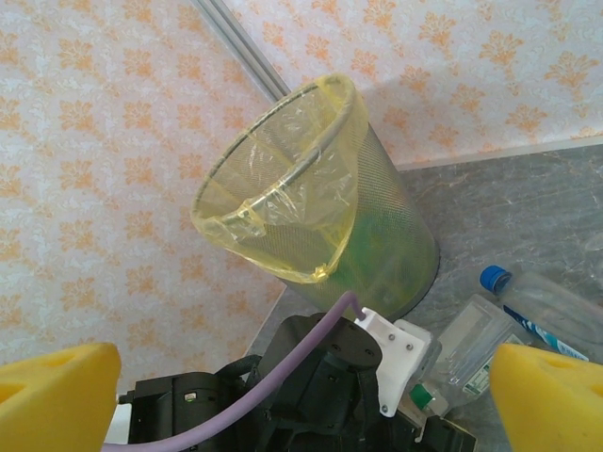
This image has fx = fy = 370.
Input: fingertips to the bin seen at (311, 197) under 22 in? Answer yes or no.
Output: Yes
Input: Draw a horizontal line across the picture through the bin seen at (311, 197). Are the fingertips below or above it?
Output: Below
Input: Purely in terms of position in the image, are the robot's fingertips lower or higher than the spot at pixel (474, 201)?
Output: Lower
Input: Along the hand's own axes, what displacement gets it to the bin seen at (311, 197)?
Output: Right by 0.2 in, down by 2.5 in and forward by 10.7 in
